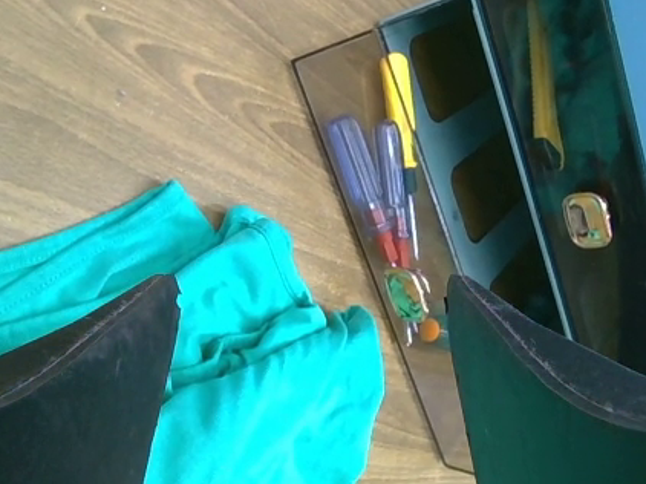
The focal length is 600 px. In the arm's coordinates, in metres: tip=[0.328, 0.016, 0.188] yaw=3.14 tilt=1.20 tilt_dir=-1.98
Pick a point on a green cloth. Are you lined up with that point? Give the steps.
Green cloth: at (277, 380)
Where the gripper would land, going straight down: (55, 295)
Offset right in the image ≈ 0.088 m
Offset up in the image ≈ -0.040 m
Image right, in the arm's axes = (cos(yaw), sin(yaw)) = (cos(3.14), sin(3.14)) = (-1.000, 0.002)
Image up, in the arm's axes = (-sin(yaw), cos(yaw)) = (-0.002, -1.000)
Move = offset right * image right + offset up * image up = 0.088 * (-1.000, 0.002) + (-0.040) * (-0.002, -1.000) = (-0.088, 0.040) m
Goal = tip + move = (0.328, 0.016) + (-0.088, 0.040) = (0.240, 0.056) m
Distance to move = sqrt((-0.088)^2 + 0.040^2) = 0.097 m
Lined up (within 0.02 m)? 0.097 >= 0.02, so no
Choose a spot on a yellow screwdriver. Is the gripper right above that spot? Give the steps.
Yellow screwdriver: at (397, 78)
Where the gripper would land, going straight down: (55, 295)
Offset right in the image ≈ 0.225 m
Offset up in the image ≈ 0.157 m
Image right, in the arm's axes = (cos(yaw), sin(yaw)) = (cos(3.14), sin(3.14)) = (-1.000, 0.002)
Image up, in the arm's axes = (-sin(yaw), cos(yaw)) = (-0.002, -1.000)
Move = offset right * image right + offset up * image up = 0.225 * (-1.000, 0.002) + 0.157 * (-0.002, -1.000) = (-0.225, -0.157) m
Goal = tip + move = (0.328, 0.016) + (-0.225, -0.157) = (0.103, -0.141) m
Distance to move = sqrt((-0.225)^2 + (-0.157)^2) = 0.274 m
Lined up (within 0.02 m)? 0.274 >= 0.02, so no
